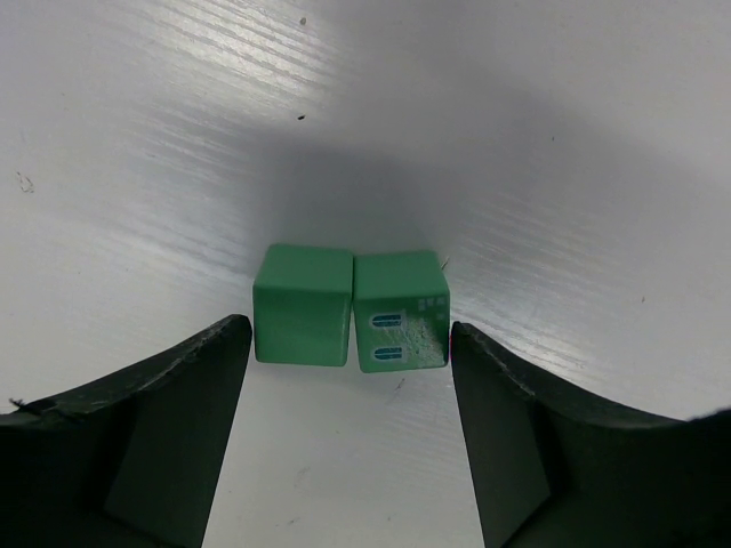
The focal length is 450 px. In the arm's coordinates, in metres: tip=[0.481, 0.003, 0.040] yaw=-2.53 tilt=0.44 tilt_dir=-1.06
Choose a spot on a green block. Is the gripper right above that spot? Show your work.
Green block: at (303, 284)
Spot straight below the gripper: (347, 328)
Offset right in the picture ≈ -0.013 m
Offset up in the picture ≈ 0.020 m
Picture right, in the arm's axes = (cos(yaw), sin(yaw)) = (cos(-2.53), sin(-2.53)) = (-0.819, -0.574)
Picture up, in the arm's axes = (-sin(yaw), cos(yaw)) = (0.574, -0.819)
Move = offset right · picture right + offset up · picture up = -0.013 · (-0.819, -0.574) + 0.020 · (0.574, -0.819) = (0.022, -0.009) m
New position = tip + move = (0.481, 0.003) + (0.022, -0.009) = (0.503, -0.006) m
Length of the move = √(0.022² + (-0.009)²) = 0.024 m
Lined up (within 0.02 m)? 0.024 ≥ 0.02, so no
